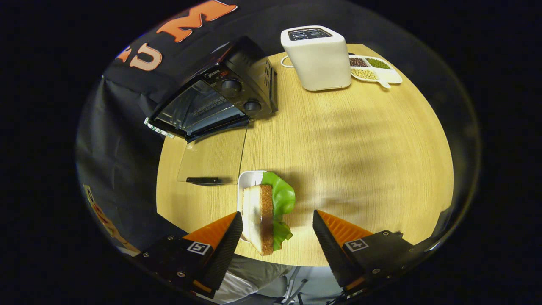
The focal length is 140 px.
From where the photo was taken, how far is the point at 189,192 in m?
0.381

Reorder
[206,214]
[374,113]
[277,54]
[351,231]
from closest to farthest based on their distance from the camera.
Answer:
[351,231], [374,113], [206,214], [277,54]

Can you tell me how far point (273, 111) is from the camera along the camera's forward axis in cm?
31.3

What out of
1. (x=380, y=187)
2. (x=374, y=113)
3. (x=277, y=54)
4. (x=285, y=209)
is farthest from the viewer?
(x=277, y=54)

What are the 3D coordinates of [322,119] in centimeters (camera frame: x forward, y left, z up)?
(26.3, -9.8, 9.1)

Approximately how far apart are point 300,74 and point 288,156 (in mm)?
203

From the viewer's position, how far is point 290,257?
8.33 inches

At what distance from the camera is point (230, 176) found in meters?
0.320

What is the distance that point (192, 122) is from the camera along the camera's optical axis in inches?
15.67

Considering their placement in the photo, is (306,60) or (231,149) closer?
(306,60)

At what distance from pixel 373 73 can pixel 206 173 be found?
561mm

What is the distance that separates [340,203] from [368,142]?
0.449 feet

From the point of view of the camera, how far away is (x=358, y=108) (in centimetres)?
23.4

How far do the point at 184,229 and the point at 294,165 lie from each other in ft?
1.565

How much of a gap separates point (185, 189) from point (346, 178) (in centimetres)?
47.4

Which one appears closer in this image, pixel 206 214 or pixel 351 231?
pixel 351 231

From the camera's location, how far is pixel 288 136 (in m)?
0.285

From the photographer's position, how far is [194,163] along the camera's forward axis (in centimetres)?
39.5

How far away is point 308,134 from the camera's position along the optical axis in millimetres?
268

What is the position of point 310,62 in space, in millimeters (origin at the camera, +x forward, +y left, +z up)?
(189, -65, 203)

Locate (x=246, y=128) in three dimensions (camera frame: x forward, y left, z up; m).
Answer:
(0.339, 0.072, 0.084)

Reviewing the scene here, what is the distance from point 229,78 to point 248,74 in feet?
0.133

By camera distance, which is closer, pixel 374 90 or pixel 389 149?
pixel 389 149
